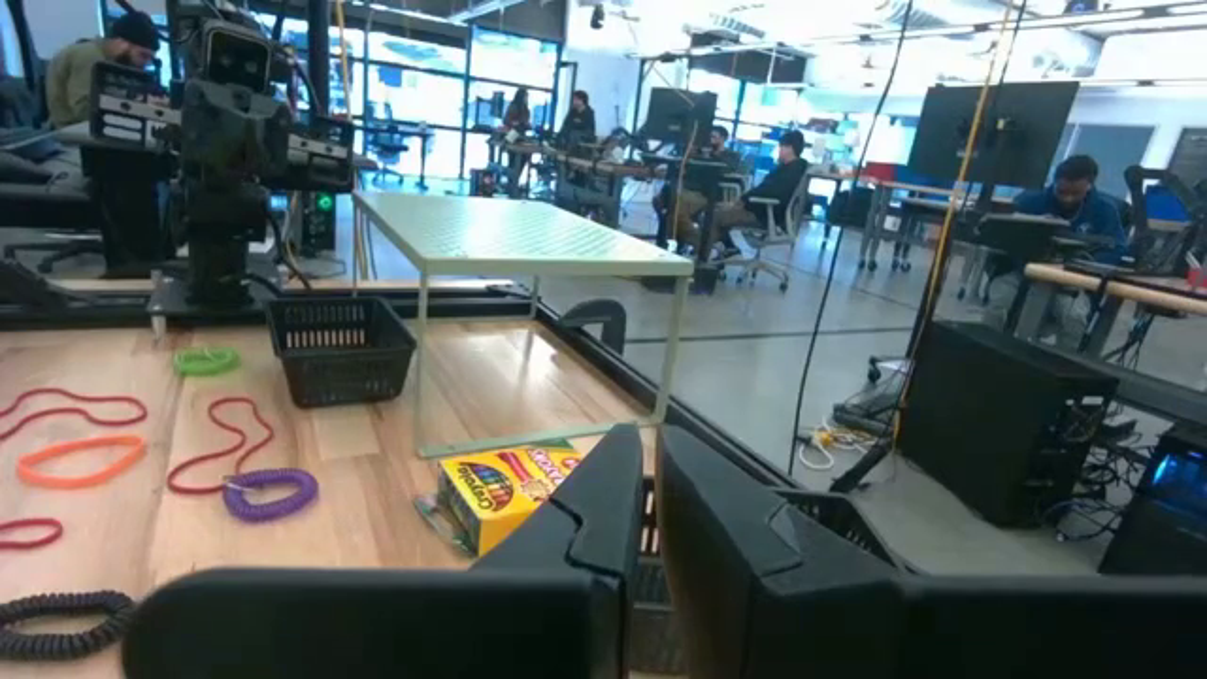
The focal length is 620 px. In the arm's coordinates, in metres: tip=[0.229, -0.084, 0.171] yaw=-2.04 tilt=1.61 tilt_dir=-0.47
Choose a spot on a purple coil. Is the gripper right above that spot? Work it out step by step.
Purple coil: pixel (253, 512)
Spot straight below the gripper: below the image
Error right in the image ~ -0.196 m
Error up in the image ~ 0.223 m
Image right, in the arm's axes = (cos(yaw), sin(yaw)) = (cos(-2.04), sin(-2.04)) = (-0.452, -0.892)
Image up, in the arm's axes = (-sin(yaw), cos(yaw)) = (0.892, -0.452)
Move = error right * image right + error up * image up = -0.196 * (-0.452, -0.892) + 0.223 * (0.892, -0.452) = (0.288, 0.074) m
New position = tip + move = (0.229, -0.084) + (0.288, 0.074) = (0.517, -0.010) m
Length of the move = sqrt(0.288**2 + 0.074**2) = 0.297 m
Lined up (within 0.02 m)? 0.297 >= 0.02, so no
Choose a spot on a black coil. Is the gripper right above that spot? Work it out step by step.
Black coil: pixel (68, 606)
Spot straight below the gripper: below the image
Error right in the image ~ -0.238 m
Error up in the image ~ 0.138 m
Image right, in the arm's axes = (cos(yaw), sin(yaw)) = (cos(-2.04), sin(-2.04)) = (-0.452, -0.892)
Image up, in the arm's axes = (-sin(yaw), cos(yaw)) = (0.892, -0.452)
Move = error right * image right + error up * image up = -0.238 * (-0.452, -0.892) + 0.138 * (0.892, -0.452) = (0.231, 0.150) m
New position = tip + move = (0.229, -0.084) + (0.231, 0.150) = (0.460, 0.066) m
Length of the move = sqrt(0.231**2 + 0.150**2) = 0.275 m
Lined up (within 0.02 m)? 0.275 >= 0.02, so no
